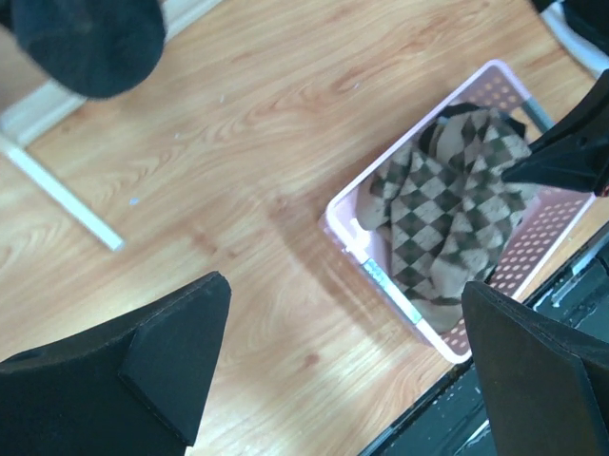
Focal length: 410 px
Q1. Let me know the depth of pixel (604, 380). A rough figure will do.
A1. about 6 cm

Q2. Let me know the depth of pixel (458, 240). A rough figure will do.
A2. about 41 cm

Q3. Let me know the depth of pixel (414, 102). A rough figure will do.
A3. about 52 cm

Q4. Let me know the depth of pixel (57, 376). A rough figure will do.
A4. about 7 cm

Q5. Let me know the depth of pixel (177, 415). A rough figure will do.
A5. about 11 cm

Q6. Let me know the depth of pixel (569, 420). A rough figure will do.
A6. about 7 cm

